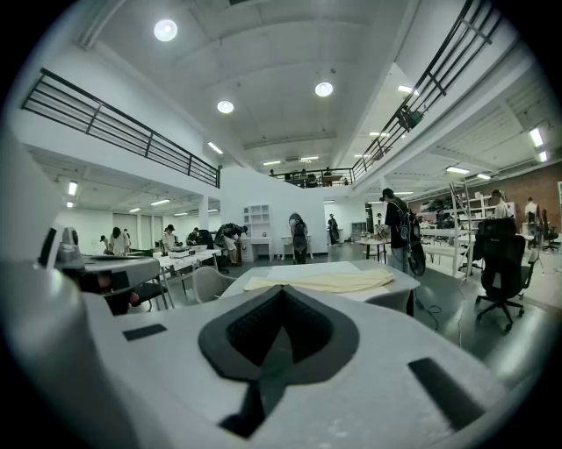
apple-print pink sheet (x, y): Apple-print pink sheet not visible
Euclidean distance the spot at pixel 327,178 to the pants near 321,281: 19.2 feet
